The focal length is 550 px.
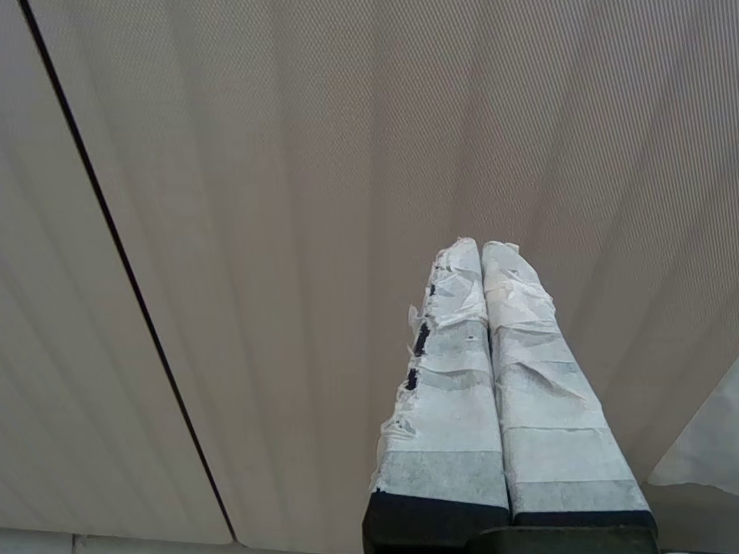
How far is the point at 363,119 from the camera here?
0.279 meters

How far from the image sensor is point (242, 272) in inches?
14.24

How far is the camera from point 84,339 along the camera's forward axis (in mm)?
437

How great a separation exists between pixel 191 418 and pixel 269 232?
0.773 ft

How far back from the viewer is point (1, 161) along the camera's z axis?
13.16 inches

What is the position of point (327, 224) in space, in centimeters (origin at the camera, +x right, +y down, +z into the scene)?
(-2.3, -3.1, 32.7)

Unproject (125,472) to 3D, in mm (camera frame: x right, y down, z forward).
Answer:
(-246, 200, 582)

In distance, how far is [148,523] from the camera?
670 millimetres

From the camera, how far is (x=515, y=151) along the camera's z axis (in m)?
0.277

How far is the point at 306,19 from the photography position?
252 mm

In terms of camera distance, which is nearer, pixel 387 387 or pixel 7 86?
pixel 7 86

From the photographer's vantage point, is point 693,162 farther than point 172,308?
No

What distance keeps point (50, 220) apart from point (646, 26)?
1.144ft

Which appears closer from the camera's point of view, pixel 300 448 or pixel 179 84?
pixel 179 84

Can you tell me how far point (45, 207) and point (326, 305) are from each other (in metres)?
0.176

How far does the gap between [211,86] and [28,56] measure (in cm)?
8.8

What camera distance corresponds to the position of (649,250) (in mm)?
305
